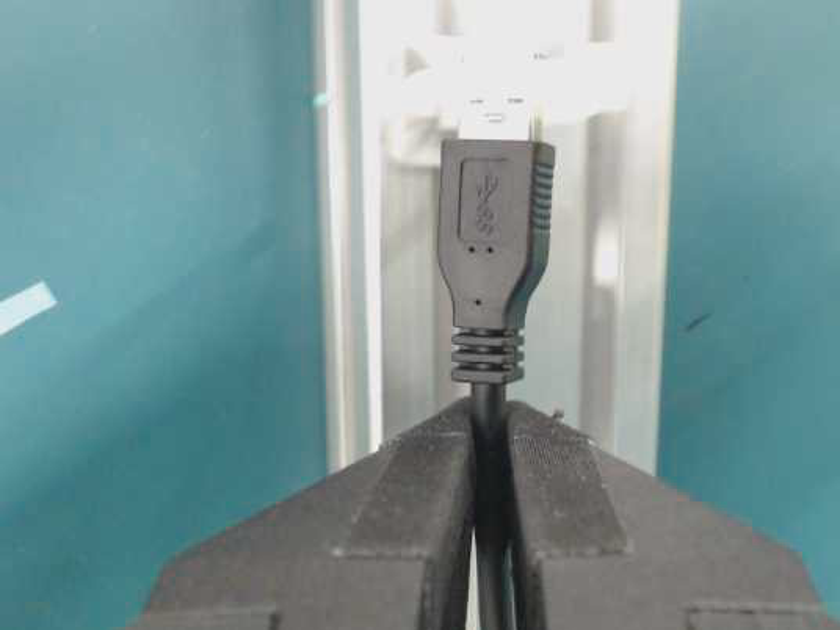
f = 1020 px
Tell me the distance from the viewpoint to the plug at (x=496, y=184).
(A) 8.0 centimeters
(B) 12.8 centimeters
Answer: B
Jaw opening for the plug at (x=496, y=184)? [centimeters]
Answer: 1.4 centimeters
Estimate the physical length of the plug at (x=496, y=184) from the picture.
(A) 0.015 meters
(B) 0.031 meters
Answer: B
